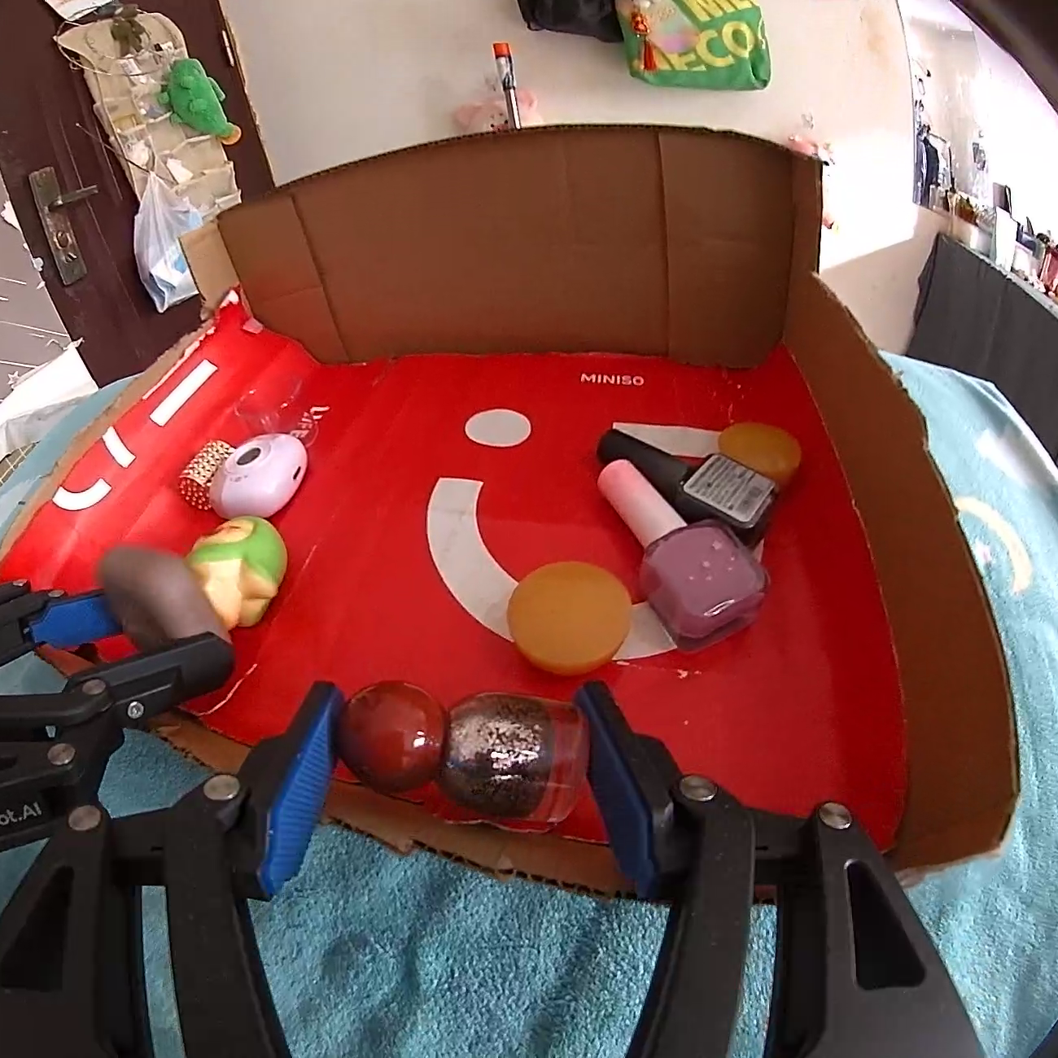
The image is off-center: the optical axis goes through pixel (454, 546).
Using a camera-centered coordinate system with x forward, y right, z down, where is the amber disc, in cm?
14.4, 3.3, 1.5
